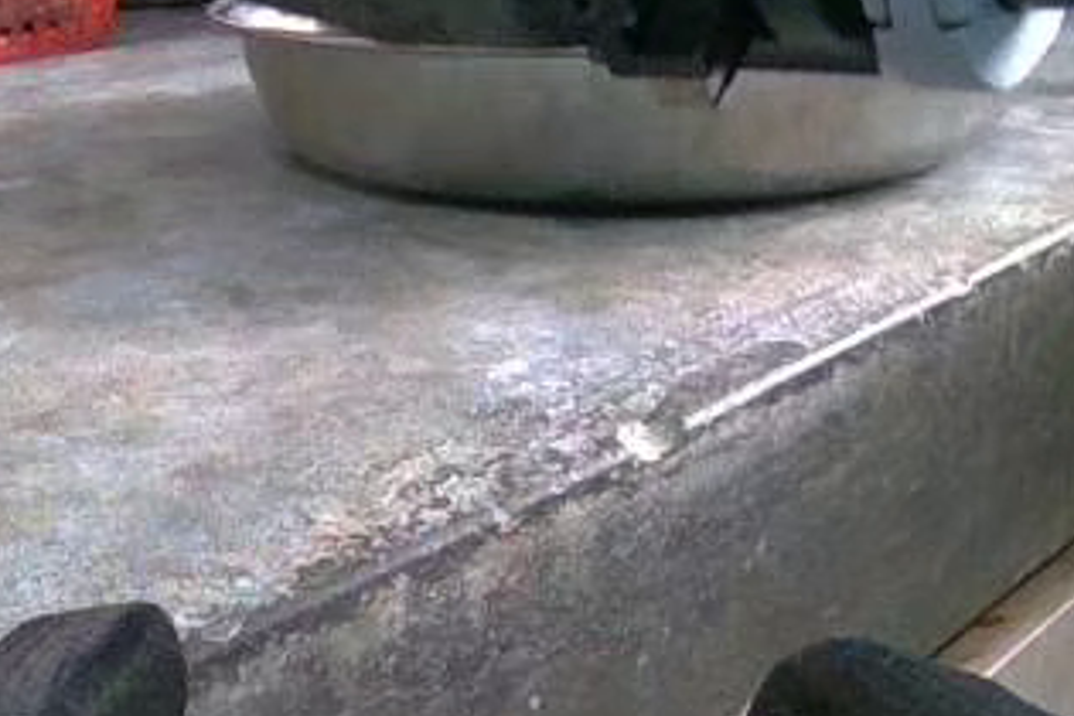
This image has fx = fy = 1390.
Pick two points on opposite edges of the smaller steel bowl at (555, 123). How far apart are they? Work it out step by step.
Actual size ≈ 13.4 cm
Opposite edges: (258, 88), (928, 169)
Apparent size = sqrt((928 - 258)^2 + (169 - 88)^2) = 675 px
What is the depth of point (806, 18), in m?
0.205
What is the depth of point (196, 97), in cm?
39.4
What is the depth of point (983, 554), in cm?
25.8
